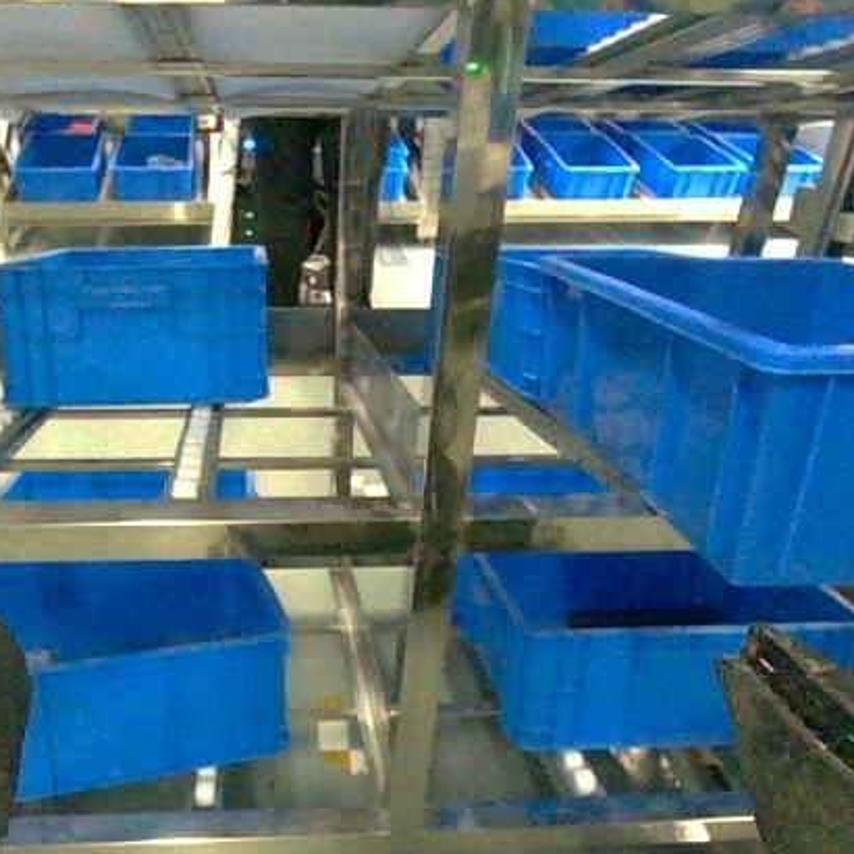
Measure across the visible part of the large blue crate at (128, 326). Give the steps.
Real span: about 30.0 cm
Edges: (0, 329), (264, 323)
Apparent span = sqrt((264 - 0)^2 + (329 - 323)^2) = 264 px
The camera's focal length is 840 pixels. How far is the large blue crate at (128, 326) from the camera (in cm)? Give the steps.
Depth = focal length * real span / apparent span = 840 * 30.0 / 264 = 95.5 cm
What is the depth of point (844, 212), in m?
1.270
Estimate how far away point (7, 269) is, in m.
0.927
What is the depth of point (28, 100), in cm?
99.1
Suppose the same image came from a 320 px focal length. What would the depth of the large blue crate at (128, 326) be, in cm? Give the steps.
Depth = focal length * real span / apparent span = 320 * 30.0 / 264 = 36.4 cm
